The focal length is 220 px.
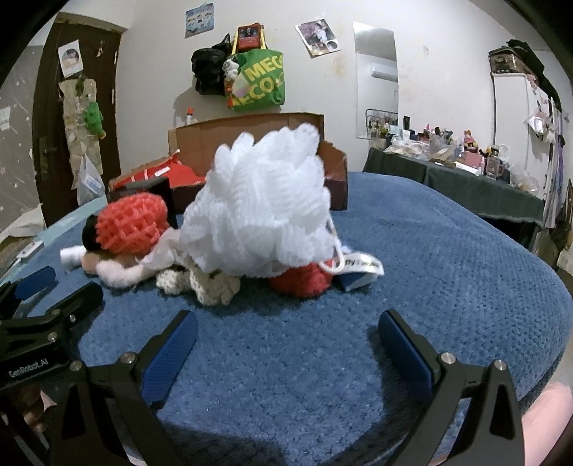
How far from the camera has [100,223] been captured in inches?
5.38

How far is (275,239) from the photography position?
9.8 cm

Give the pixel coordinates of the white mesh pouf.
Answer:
(265,211)

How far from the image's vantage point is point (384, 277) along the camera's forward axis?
5.99 inches

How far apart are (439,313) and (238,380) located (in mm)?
128

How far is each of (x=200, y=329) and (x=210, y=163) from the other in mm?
470

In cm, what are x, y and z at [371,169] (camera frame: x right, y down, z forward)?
(52.3, -49.4, 122.4)

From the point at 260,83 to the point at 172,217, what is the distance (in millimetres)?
1115

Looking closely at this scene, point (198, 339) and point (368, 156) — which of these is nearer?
point (198, 339)

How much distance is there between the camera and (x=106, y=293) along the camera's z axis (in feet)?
0.44

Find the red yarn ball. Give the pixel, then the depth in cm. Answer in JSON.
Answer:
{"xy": [304, 281], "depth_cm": 13.0}

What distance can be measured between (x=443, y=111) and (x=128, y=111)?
2.32m

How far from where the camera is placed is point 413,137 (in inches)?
41.57

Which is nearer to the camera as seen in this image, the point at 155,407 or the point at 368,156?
the point at 155,407

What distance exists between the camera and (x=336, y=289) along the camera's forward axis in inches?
5.67

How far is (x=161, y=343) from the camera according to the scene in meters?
0.07

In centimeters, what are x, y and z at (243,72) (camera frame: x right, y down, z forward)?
(-23.6, -95.4, 88.8)

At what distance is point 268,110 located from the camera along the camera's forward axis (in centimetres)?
114.7

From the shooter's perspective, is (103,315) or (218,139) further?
(218,139)
